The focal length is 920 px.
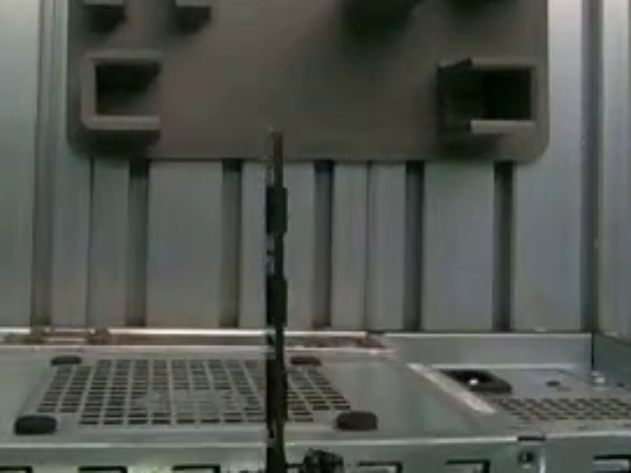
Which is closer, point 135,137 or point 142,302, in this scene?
point 135,137

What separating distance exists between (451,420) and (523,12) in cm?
21.6

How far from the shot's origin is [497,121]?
0.365 m

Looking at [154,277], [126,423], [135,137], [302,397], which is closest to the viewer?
[126,423]

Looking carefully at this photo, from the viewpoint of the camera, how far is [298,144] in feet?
1.279

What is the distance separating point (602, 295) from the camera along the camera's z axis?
422 mm

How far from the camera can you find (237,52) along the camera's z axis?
38.2 centimetres

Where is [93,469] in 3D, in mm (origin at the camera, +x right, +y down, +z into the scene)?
(-52, 55, 218)

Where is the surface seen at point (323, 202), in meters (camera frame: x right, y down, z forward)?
(0.003, -0.015, 0.401)

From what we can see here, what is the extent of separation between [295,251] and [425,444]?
17.4 cm

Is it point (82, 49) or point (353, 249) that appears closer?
point (82, 49)

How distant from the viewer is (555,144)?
0.415 meters

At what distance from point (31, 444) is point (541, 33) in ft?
0.935

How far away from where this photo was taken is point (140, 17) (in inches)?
14.69

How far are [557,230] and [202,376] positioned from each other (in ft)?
0.626

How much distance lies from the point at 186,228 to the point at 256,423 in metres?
0.159

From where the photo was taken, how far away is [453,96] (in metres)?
0.389

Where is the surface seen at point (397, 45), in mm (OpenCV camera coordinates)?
(35, -82, 393)

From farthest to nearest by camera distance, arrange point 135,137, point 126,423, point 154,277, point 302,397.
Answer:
point 154,277, point 135,137, point 302,397, point 126,423

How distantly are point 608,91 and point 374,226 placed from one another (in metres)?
0.122

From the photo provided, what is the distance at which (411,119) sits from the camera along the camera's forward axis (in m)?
0.397

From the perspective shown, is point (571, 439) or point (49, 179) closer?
point (571, 439)

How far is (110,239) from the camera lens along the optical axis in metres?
0.383
